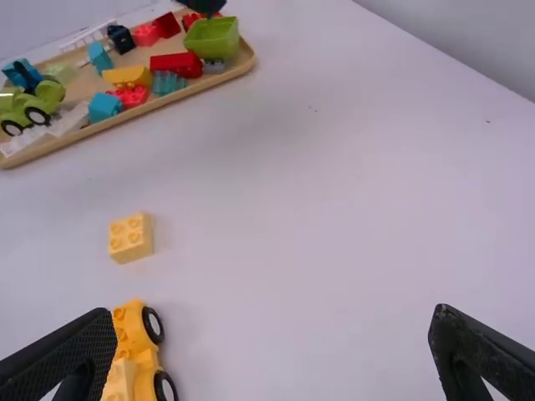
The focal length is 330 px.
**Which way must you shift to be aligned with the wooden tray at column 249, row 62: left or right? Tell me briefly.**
That's left.

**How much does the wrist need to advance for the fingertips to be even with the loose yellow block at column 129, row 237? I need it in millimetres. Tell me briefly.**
About 168 mm.

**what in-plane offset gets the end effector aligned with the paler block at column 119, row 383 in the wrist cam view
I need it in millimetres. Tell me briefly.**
Translate 88 mm to the left and 104 mm down.

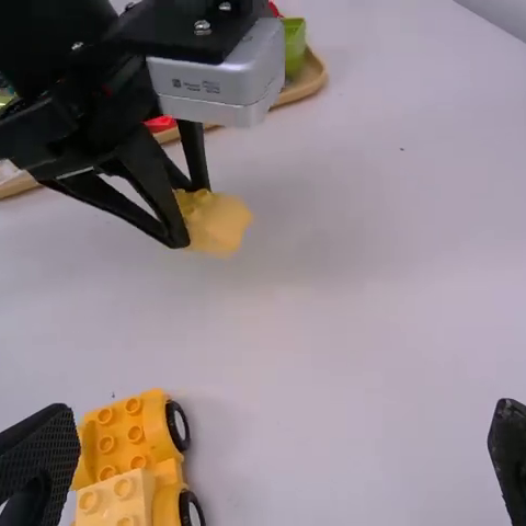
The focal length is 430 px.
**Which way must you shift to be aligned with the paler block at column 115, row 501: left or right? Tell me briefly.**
That's left.

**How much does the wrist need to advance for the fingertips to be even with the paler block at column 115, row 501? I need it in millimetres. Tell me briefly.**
About 53 mm.

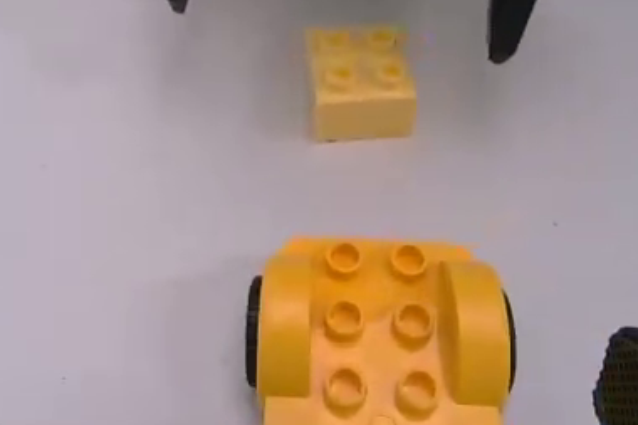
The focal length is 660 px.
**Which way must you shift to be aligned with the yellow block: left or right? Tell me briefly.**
That's right.

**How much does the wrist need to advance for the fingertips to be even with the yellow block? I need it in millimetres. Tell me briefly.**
About 122 mm.

